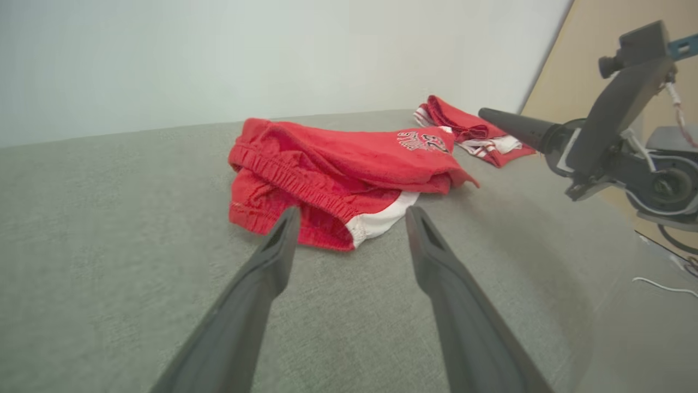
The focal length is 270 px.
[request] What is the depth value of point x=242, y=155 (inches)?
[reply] 8.3 in
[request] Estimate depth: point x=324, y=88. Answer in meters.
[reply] 0.627 m
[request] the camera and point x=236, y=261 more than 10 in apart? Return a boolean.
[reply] False
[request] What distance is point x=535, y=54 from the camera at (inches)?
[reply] 38.8 in
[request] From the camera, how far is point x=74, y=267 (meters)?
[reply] 0.157 m
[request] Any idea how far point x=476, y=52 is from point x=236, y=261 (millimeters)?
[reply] 963 mm
